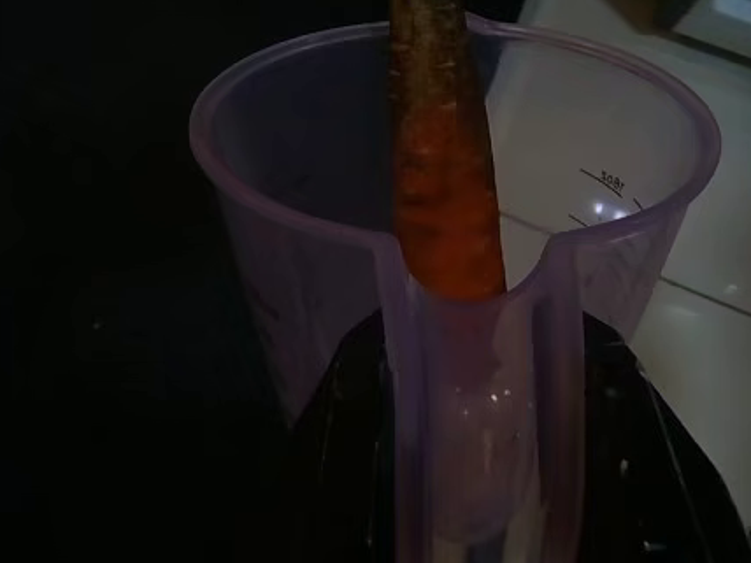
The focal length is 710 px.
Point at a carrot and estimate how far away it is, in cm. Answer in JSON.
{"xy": [446, 199], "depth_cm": 11.2}
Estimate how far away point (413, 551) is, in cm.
7.8
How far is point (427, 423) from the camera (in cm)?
8.0
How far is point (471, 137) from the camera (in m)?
0.115
